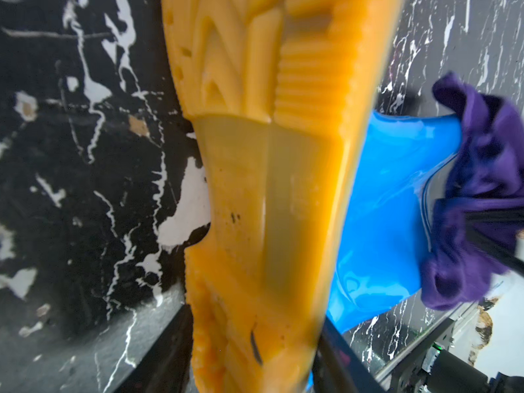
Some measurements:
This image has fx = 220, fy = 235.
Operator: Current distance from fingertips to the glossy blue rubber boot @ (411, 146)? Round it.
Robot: 15 centimeters
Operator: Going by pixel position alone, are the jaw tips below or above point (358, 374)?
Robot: above
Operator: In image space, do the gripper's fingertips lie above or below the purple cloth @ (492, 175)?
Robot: below
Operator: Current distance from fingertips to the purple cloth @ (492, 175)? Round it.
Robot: 21 centimeters
